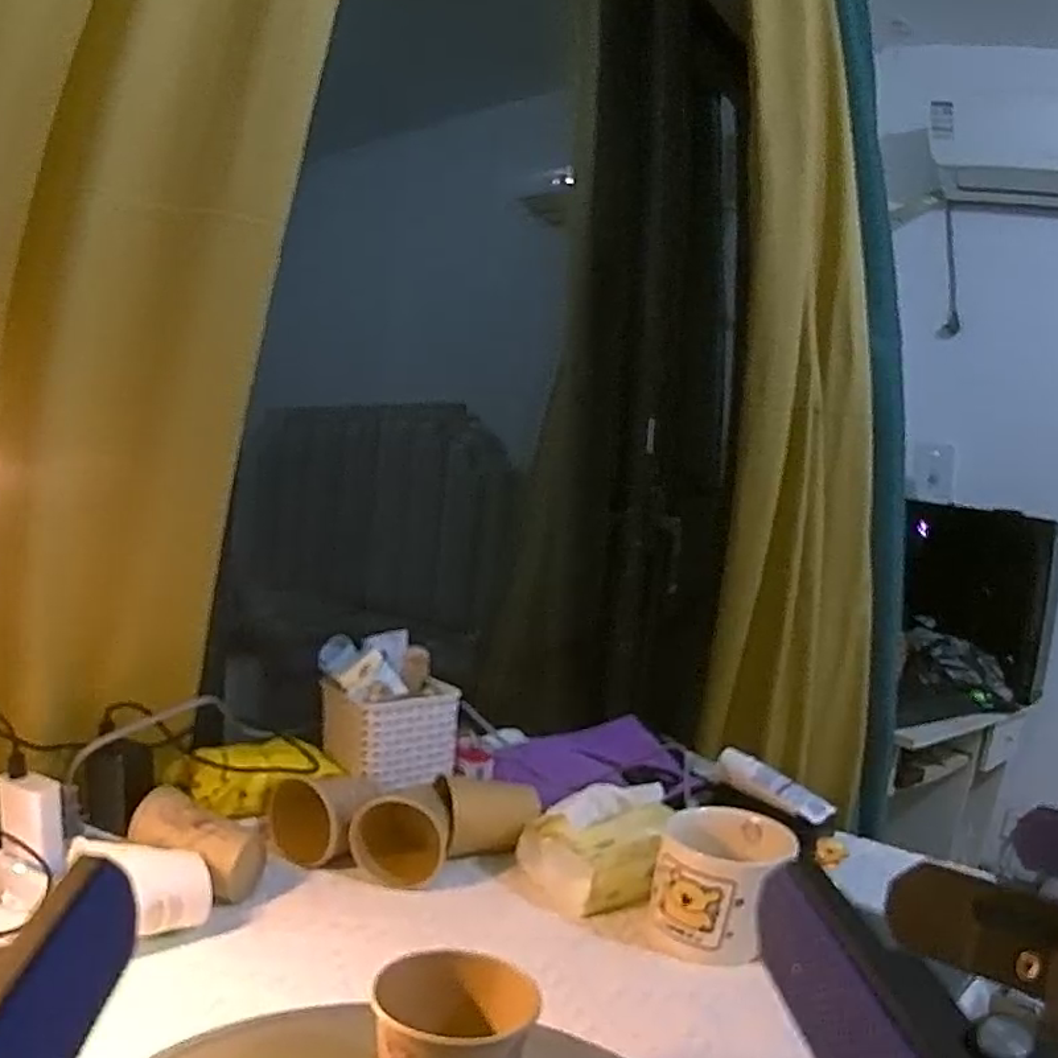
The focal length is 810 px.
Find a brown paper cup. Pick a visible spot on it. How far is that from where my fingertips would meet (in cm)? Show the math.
Where the fingertips would meet: pixel (438, 860), depth ≈ 13.1 cm
Brown paper cup: pixel (396, 832), depth ≈ 62.0 cm
Forward = object depth - fingertip depth = 62.0 - 13.1 = 48.9 cm
Right of the fingertips ≈ -3.3 cm
Down from the fingertips ≈ 10.8 cm
Total distance = √(forward² + right² + down²) = √(48.9² + (-3.3)² + 10.8²) = 50.2 cm
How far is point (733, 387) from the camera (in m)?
1.248
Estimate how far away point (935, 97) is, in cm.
167.9
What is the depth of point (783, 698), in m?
1.235
